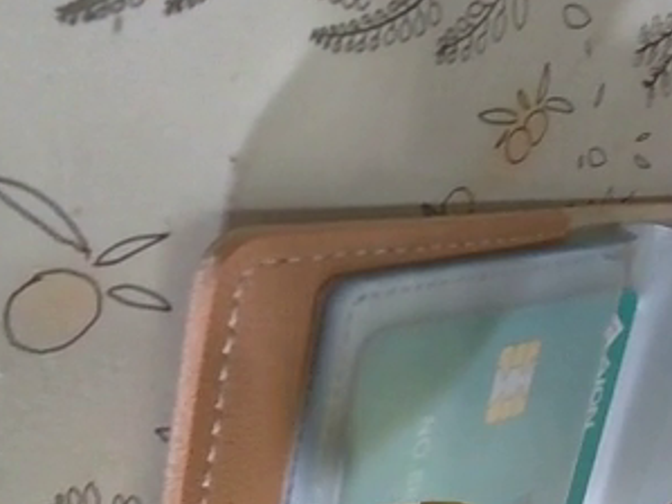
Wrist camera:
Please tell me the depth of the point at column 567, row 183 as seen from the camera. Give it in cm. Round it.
13 centimetres or so.
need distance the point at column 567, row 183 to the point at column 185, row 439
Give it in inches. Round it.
About 3 inches apart.
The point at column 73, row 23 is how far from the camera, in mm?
Depth: 71 millimetres.
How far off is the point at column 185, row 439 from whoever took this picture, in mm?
Its depth is about 90 millimetres.
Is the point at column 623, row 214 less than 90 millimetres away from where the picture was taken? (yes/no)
No.
